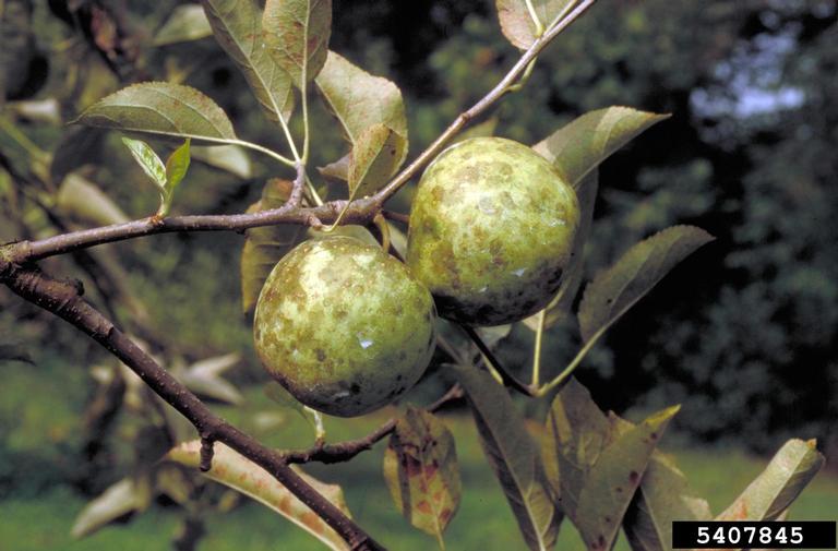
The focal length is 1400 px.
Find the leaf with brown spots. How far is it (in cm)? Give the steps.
Location: (162, 112)
Endpoints: (85, 109), (229, 120)
Size in pixels = √((229 - 85)² + (120 - 109)²) = 144 px
Real size ≈ 5.4 cm
Distance from the camera = focal length · real size / size in pixels = 1400 · 5.4 / 144 = 52.5 cm
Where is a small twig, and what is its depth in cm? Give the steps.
Location: (360, 443)
Endpoints: (288, 463), (461, 395)
Size in pixels = √((461 - 288)² + (463 - 395)²) = 186 px
Real size ≈ 7.2 cm
Distance from the camera = focal length · real size / size in pixels = 1400 · 7.2 / 186 = 54.2 cm
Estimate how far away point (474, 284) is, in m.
0.478
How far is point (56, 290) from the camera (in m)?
0.464
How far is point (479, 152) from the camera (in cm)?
49.1
